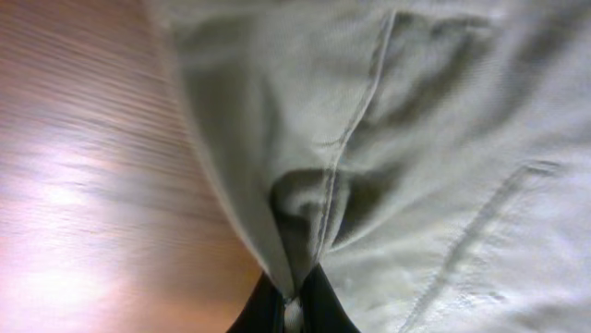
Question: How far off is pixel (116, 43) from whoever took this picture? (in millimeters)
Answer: It's about 84 mm away.

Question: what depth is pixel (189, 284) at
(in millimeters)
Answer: Looks like 145 mm.

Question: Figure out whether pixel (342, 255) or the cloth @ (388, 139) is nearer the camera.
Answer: The cloth @ (388, 139) is closer to the camera.

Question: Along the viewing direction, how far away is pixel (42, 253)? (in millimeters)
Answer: Around 129 mm.

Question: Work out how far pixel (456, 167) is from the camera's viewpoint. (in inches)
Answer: It's 4.6 in away.

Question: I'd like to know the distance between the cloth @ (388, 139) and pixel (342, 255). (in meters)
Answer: Around 0.057 m, point to point.

